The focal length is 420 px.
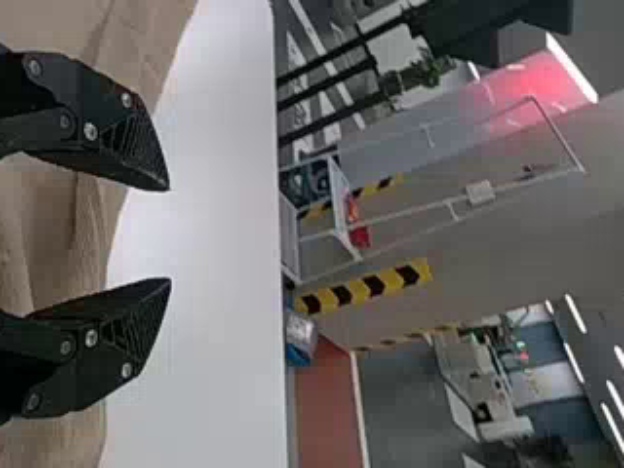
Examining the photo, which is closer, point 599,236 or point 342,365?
point 599,236

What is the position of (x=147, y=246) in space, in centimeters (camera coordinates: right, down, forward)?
(-14.7, 1.1, 37.7)

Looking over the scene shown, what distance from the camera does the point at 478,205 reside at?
2.221 metres

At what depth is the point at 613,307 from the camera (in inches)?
252.11

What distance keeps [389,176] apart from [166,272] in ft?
7.608

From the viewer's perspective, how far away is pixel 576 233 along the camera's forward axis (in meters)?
1.958

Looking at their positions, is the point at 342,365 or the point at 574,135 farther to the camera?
the point at 342,365

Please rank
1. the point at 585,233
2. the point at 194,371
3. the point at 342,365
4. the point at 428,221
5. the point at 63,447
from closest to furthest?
1. the point at 63,447
2. the point at 194,371
3. the point at 585,233
4. the point at 428,221
5. the point at 342,365

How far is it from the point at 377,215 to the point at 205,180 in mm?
2042

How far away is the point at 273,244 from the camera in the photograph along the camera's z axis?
592mm

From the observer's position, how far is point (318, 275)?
94.22 inches

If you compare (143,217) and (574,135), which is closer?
(143,217)

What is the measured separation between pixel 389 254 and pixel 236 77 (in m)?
1.704

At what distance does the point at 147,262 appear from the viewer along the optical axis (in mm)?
370

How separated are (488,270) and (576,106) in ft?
3.354

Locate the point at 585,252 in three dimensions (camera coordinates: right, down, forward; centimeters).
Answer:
(137.6, 9.3, 209.9)

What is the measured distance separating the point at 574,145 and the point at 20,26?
7.758 feet

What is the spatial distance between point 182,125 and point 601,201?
2.018 meters

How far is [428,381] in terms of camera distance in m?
5.284

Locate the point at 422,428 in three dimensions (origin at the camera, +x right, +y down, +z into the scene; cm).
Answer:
(112.1, 197.7, 429.1)

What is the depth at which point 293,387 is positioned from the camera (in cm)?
221.5

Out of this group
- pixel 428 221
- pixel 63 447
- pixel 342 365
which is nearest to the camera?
pixel 63 447

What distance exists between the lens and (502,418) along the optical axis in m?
8.012
